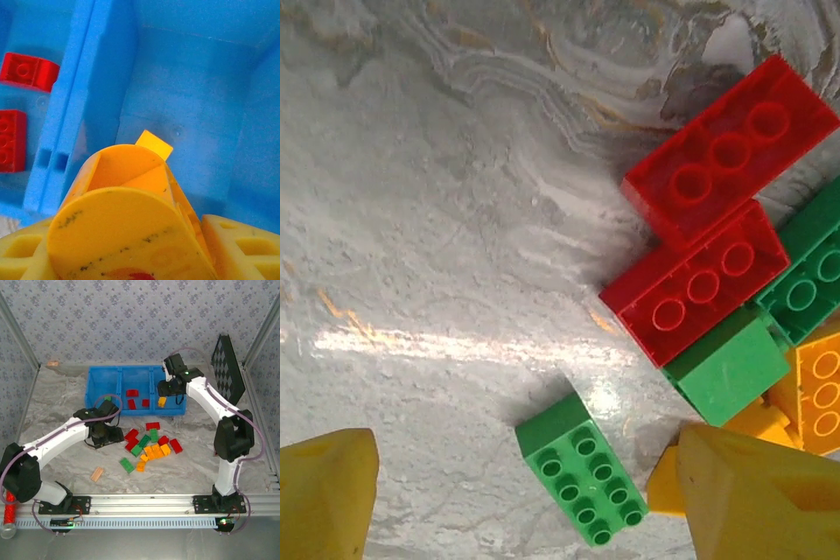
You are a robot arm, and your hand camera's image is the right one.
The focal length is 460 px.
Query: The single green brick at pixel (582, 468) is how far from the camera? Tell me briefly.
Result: Somewhere near 18.7 cm.
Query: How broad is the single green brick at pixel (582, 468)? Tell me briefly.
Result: roughly 3.1 cm
